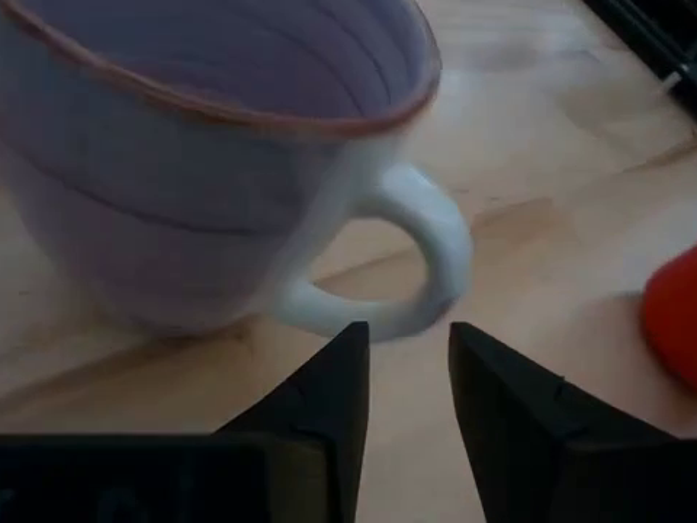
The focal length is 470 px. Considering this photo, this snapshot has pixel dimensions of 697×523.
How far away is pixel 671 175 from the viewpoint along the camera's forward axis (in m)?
0.388

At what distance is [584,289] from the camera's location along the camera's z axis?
0.251 metres

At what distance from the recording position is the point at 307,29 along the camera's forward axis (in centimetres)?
12.4

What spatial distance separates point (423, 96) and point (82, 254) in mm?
76

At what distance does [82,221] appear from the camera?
0.088 meters

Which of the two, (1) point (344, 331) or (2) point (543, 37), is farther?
(2) point (543, 37)

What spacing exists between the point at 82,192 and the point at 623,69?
0.564m

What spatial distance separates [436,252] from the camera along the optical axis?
10.4cm

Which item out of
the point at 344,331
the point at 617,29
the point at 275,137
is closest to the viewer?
the point at 275,137

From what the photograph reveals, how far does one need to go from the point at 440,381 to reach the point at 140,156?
0.472 ft

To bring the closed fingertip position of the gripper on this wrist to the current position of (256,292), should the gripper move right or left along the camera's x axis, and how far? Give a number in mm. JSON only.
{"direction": "left", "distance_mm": 38}

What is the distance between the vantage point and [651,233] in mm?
316

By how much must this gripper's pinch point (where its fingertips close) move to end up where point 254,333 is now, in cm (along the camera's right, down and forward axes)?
(-4.7, 0.5, 5.5)

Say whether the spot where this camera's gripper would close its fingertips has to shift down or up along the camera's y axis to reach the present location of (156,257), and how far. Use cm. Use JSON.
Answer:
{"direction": "up", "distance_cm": 2.1}

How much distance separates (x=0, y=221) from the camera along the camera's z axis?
0.151 metres

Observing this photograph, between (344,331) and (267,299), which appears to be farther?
(267,299)

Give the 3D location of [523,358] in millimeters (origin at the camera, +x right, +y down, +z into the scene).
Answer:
(32, 17, 83)

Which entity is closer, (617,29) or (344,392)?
(344,392)

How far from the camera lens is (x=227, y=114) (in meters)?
0.066

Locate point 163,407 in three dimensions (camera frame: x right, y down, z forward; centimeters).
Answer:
(-5.4, 4.3, 14.0)

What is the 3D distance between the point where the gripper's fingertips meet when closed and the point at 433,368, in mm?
81

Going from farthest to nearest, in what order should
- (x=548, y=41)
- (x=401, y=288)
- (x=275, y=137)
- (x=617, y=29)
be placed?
(x=617, y=29)
(x=548, y=41)
(x=401, y=288)
(x=275, y=137)

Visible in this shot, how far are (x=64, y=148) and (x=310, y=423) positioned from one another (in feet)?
0.181

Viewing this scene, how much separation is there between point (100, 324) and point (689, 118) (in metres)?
0.590

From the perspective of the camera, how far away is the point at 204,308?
0.121 m

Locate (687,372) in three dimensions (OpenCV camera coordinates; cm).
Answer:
(17.0, 5.6, 22.5)

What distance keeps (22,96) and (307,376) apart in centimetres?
5.9
